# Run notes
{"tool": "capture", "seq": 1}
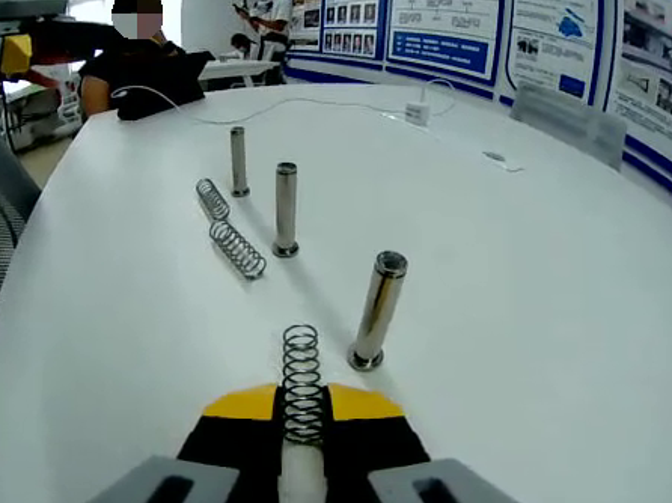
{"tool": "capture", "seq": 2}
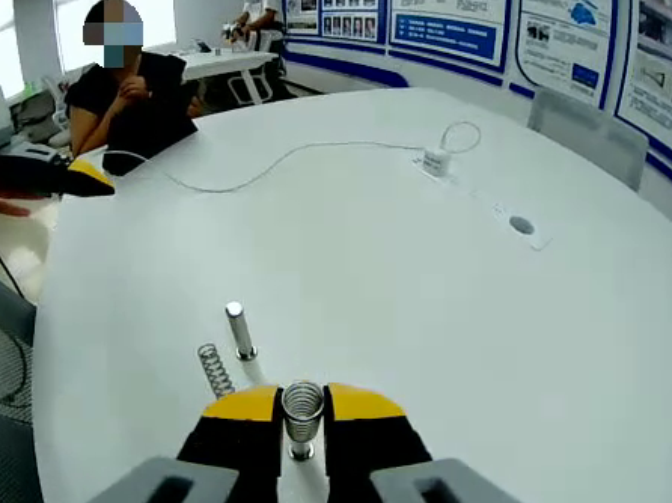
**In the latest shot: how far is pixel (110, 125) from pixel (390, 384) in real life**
Around 550 mm, point to point.

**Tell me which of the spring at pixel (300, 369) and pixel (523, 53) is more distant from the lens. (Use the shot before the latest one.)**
I think pixel (523, 53).

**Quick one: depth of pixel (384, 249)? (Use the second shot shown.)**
About 344 mm.

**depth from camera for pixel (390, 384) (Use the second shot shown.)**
About 225 mm.

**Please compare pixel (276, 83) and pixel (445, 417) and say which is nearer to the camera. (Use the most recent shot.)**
Pixel (445, 417) is nearer the lens.

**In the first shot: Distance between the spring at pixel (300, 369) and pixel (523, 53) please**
I get 2375 mm.

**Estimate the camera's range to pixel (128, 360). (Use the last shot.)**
It's 216 mm away.

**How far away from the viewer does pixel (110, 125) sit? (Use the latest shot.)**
It's about 403 mm away.

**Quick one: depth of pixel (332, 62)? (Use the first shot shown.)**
The camera is 3288 mm from pixel (332, 62).

